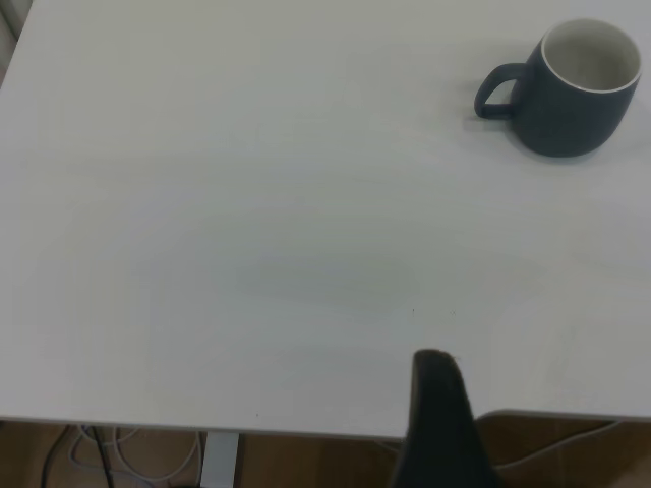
> Find the true width of the cup at pixel (580,76).
Maybe 9.0 cm.
> Tell me the distance between the camera and the cup at pixel (580,76).
Its depth is about 52.2 cm.
